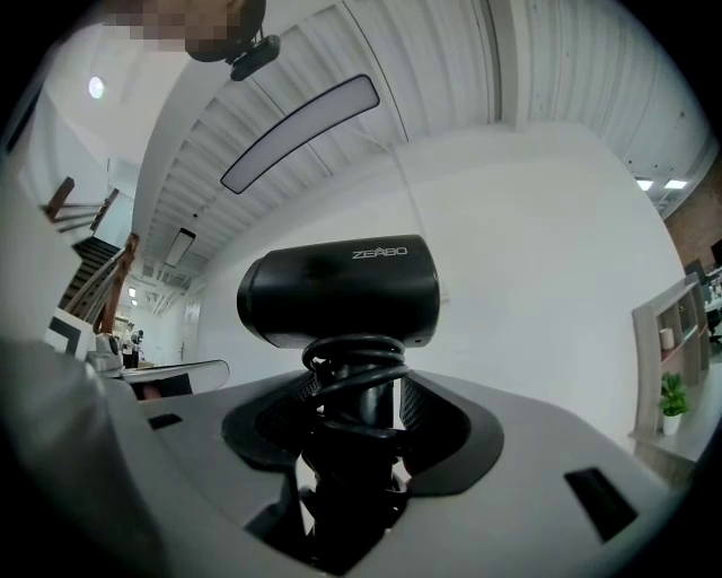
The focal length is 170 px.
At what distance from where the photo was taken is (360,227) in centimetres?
102.6

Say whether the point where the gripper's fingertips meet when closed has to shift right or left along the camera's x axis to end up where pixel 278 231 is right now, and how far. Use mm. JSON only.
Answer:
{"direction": "left", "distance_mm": 776}

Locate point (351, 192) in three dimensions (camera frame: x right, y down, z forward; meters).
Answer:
(-0.073, -0.713, 1.170)

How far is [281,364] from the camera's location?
100.0cm

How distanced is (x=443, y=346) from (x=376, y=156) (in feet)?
4.749

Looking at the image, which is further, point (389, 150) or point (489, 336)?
point (389, 150)

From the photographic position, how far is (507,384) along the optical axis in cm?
48.8

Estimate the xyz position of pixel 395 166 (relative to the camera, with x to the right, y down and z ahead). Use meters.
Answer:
(0.246, -0.876, 1.061)

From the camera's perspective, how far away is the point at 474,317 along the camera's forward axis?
24.53 inches

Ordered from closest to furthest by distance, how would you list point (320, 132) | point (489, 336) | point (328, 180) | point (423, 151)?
point (489, 336) < point (320, 132) < point (423, 151) < point (328, 180)

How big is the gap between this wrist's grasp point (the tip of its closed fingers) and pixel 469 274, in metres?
0.759

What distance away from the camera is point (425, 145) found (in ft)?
3.304

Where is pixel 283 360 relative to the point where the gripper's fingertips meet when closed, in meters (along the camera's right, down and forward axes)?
(-0.496, 0.420, 0.893)

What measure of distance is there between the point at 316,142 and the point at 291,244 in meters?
0.843

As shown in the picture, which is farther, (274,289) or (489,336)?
(489,336)

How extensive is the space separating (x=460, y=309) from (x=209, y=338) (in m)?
2.560

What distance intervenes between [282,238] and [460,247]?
1.365 meters

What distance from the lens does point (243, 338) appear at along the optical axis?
1.276 m

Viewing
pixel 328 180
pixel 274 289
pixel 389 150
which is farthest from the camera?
pixel 328 180

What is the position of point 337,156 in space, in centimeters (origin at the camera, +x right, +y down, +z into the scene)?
(-19.4, -109.7, 120.3)

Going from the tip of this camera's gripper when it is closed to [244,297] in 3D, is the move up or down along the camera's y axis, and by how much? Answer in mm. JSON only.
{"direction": "up", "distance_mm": 47}

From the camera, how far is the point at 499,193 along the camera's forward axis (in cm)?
69.5

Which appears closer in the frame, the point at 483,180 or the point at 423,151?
the point at 483,180

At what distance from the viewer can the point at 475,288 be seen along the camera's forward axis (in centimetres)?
65.1

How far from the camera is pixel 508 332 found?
0.544 metres

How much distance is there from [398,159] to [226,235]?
2.358 meters

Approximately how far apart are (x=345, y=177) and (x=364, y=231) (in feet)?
2.136
